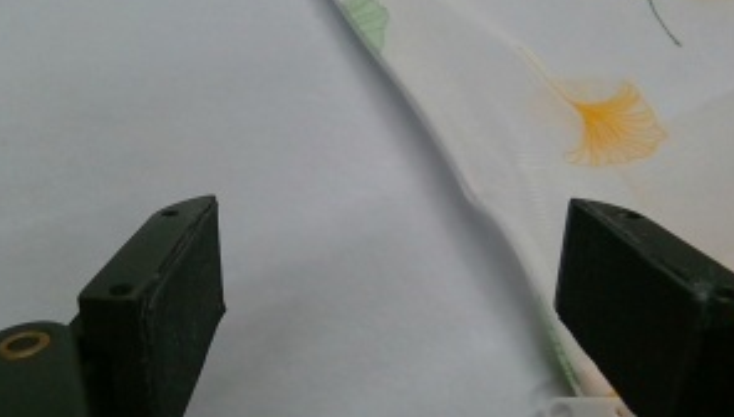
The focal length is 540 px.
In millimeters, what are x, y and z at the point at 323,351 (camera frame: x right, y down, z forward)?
(-12, 39, 146)

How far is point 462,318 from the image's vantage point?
0.523 ft

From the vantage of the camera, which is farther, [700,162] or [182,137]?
[700,162]

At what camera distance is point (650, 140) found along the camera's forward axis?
8.28 inches

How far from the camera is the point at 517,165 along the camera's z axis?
189 mm

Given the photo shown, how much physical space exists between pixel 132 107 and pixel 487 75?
0.412 feet

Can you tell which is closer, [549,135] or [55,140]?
[55,140]

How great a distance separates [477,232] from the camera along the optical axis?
0.567 ft

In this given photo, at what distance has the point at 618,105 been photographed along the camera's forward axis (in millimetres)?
215

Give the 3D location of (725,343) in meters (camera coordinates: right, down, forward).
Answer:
(0.047, 0.018, 0.072)

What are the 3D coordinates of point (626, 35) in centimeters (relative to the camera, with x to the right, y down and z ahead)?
(10.9, -7.3, 23.5)

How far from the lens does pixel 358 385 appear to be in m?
0.144

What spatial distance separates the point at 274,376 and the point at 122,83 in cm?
10.4

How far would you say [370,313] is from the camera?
0.505 ft

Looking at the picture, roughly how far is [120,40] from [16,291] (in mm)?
89

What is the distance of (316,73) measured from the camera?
188mm

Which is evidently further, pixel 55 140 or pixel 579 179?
pixel 579 179

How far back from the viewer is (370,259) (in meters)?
0.161

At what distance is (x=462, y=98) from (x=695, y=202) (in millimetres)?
93

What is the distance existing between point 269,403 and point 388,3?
0.151 metres

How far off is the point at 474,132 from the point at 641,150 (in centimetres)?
6.7
